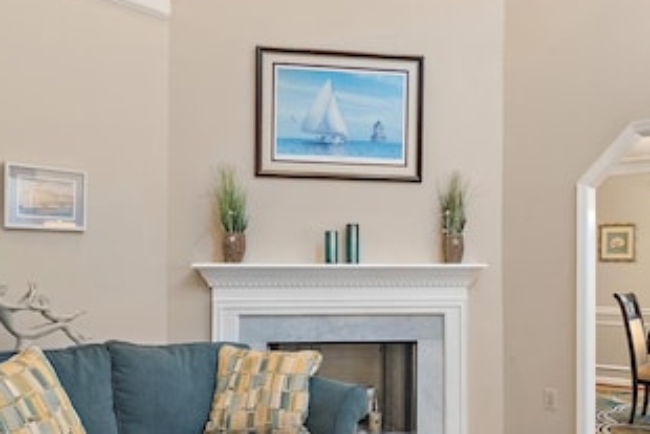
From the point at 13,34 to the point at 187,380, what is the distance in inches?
74.2

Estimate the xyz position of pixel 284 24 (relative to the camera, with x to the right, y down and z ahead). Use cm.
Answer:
(-22, -112, 418)

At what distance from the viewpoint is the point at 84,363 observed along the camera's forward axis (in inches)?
107

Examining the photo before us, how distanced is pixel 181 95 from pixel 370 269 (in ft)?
4.81

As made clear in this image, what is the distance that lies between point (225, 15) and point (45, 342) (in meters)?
2.07

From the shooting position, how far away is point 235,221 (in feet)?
12.9

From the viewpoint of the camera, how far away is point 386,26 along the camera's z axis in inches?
167

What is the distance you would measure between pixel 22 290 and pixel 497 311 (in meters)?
2.64

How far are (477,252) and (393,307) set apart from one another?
649mm

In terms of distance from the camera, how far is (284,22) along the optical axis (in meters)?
4.18

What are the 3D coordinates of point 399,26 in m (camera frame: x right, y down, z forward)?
(0.48, -1.16, 4.24)

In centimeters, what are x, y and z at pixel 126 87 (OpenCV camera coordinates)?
(-105, -69, 392)

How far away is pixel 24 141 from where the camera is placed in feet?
11.6

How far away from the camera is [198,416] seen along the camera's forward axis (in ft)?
9.54

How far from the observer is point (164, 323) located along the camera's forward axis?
3949 mm

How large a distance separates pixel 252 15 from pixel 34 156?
1465 millimetres

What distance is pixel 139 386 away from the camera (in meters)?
2.79

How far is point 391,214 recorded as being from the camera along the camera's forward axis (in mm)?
4135
